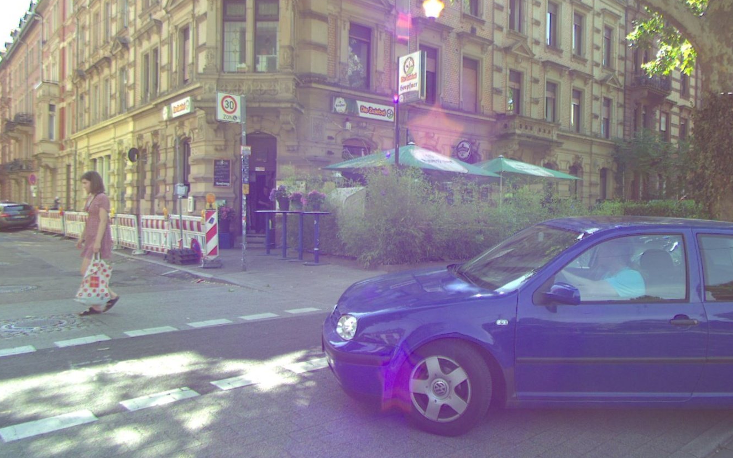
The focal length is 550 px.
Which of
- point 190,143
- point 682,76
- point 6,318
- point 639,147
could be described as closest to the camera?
point 6,318

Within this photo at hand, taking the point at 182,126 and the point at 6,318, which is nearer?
the point at 6,318

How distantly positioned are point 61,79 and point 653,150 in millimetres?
35172

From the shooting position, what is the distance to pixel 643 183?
29928mm

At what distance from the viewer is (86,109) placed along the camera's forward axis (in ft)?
98.3

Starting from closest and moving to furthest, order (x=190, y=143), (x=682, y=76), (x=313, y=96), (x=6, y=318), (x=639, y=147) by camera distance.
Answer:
(x=6, y=318), (x=313, y=96), (x=190, y=143), (x=639, y=147), (x=682, y=76)

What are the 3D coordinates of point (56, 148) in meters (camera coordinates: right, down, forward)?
(-20.14, -5.07, 35.88)

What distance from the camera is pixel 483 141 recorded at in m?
22.8

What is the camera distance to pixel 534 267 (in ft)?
14.6

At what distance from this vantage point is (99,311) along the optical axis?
7.16 meters

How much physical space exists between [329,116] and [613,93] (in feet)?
63.6

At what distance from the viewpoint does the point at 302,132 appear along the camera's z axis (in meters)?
17.2

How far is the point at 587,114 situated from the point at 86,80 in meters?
27.0

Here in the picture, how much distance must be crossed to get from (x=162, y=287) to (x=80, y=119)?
2648 centimetres

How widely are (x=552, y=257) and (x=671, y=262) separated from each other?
2.95ft

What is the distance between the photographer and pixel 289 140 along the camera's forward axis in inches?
670

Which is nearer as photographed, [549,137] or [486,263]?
[486,263]

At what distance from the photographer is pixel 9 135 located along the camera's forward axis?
50091mm

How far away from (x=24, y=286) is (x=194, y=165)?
8.85m

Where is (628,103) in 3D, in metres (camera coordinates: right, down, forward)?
(14.83, -6.85, 30.56)

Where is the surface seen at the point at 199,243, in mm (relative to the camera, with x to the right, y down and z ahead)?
(-3969, 333, 13189)

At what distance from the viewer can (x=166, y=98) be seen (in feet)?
64.3

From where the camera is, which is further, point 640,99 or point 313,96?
point 640,99
